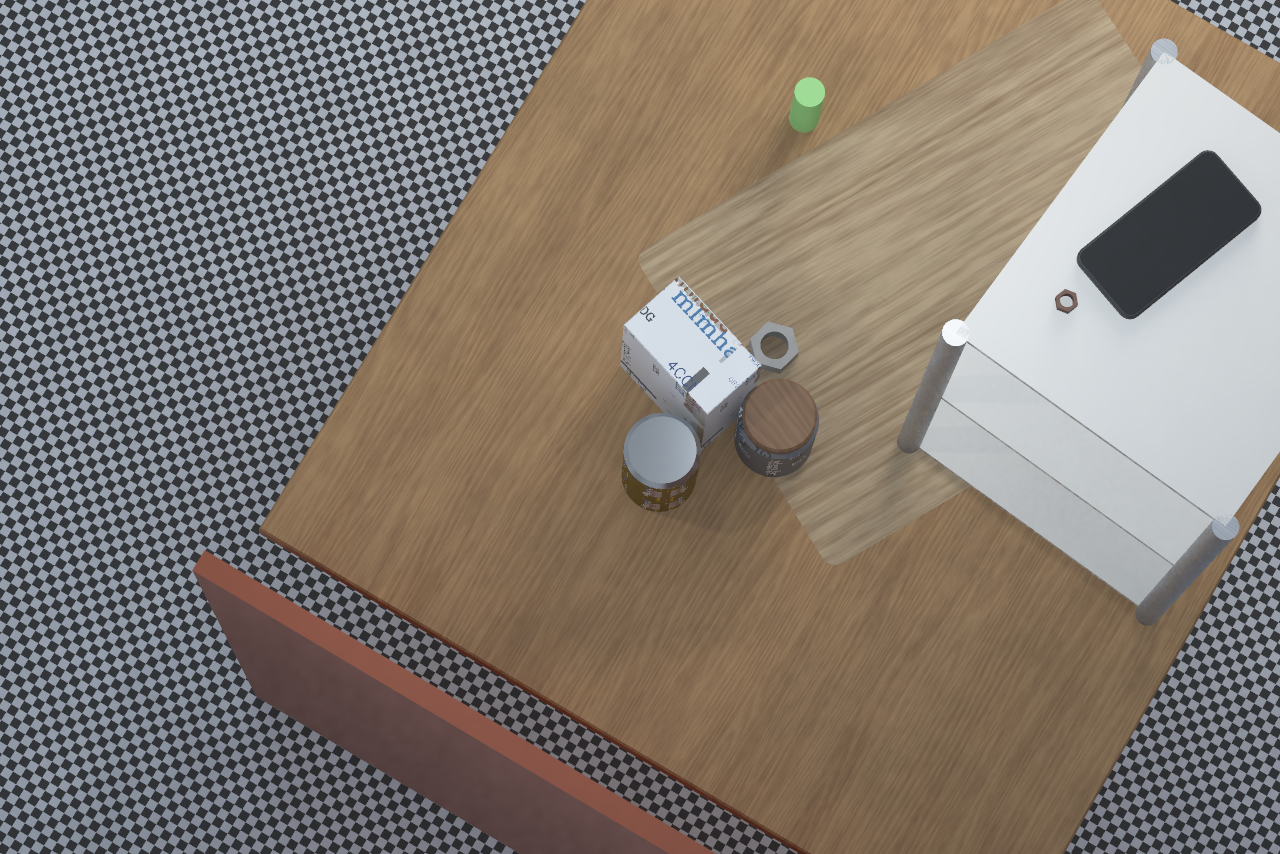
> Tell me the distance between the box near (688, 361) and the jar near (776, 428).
Approx. 0.11 metres.
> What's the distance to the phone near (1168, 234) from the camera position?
Approx. 3.42 metres.
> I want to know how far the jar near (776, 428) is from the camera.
Approx. 3.74 metres.
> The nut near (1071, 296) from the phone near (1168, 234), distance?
Approx. 0.09 metres.
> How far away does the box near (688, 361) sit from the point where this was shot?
Approx. 3.69 metres.
